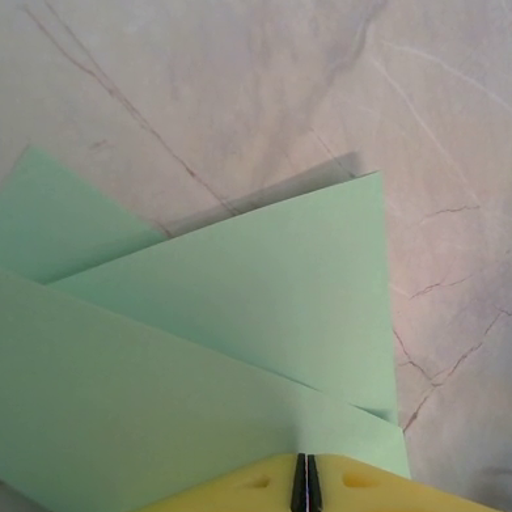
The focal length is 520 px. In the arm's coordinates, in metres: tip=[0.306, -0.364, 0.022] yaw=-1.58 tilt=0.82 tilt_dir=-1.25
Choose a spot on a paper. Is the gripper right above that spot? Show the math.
Paper: at (49, 227)
Where the gripper would land: (291, 470)
Error right in the picture ≈ -0.038 m
Error up in the picture ≈ 0.049 m
Picture right, in the arm's axes = (cos(yaw), sin(yaw)) = (cos(-1.58), sin(-1.58)) = (-0.009, -1.000)
Picture up, in the arm's axes = (-sin(yaw), cos(yaw)) = (1.000, -0.009)
Move = error right × picture right + error up × picture up = -0.038 × (-0.009, -1.000) + 0.049 × (1.000, -0.009) = (0.049, 0.038) m
Goal = tip + move = (0.306, -0.364) + (0.049, 0.038) = (0.355, -0.326) m
Length of the move = √(0.049² + 0.038²) = 0.062 m
Lined up (within 0.02 m)? 0.062 ≥ 0.02, so no
